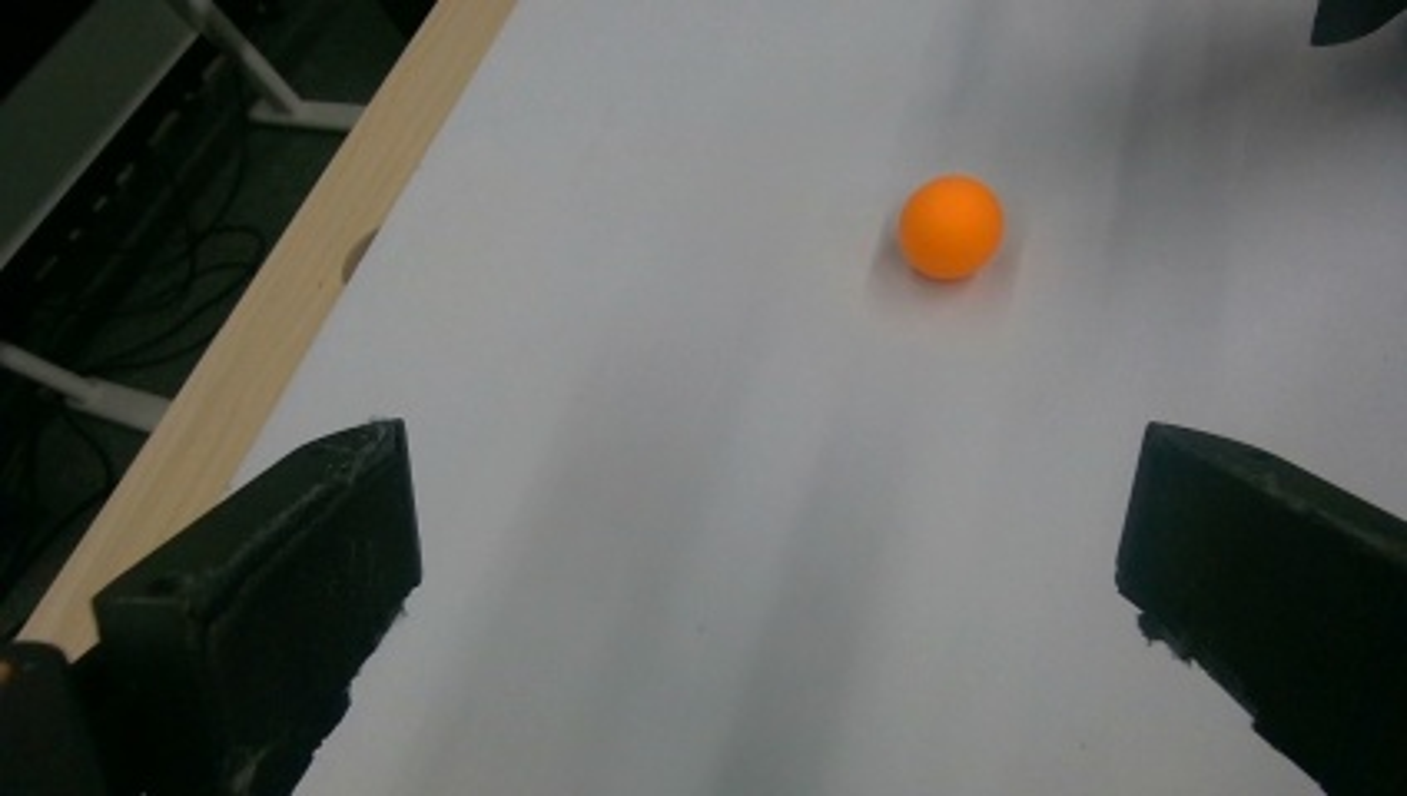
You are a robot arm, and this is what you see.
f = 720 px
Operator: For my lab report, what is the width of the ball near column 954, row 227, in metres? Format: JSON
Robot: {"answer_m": 0.040}
